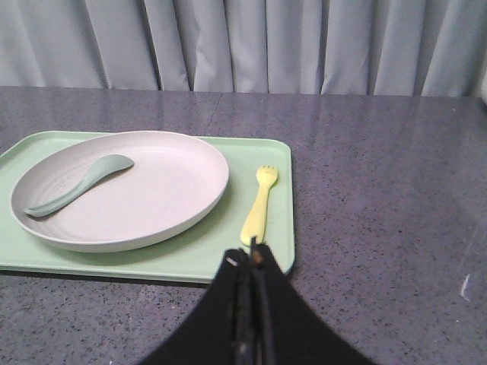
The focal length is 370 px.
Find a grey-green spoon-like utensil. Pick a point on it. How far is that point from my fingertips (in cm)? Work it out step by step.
Where the fingertips would meet: at (250, 276), depth ≈ 11.7 cm
Grey-green spoon-like utensil: at (110, 163), depth ≈ 46.1 cm
Ahead = object depth - fingertip depth = 46.1 - 11.7 = 34.4 cm
Right of the fingertips ≈ -16.3 cm
Down from the fingertips ≈ -4.4 cm
Distance = √(ahead² + right² + down²) = √(34.4² + (-16.3)² + (-4.4)²) = 38.3 cm
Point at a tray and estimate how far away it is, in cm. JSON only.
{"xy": [188, 258], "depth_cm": 34.3}
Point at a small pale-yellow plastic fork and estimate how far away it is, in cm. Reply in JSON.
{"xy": [254, 226], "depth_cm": 37.2}
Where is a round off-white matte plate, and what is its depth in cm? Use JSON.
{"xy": [146, 204], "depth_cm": 41.1}
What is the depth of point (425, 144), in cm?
54.2
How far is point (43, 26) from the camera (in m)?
0.728
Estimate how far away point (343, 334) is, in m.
0.277
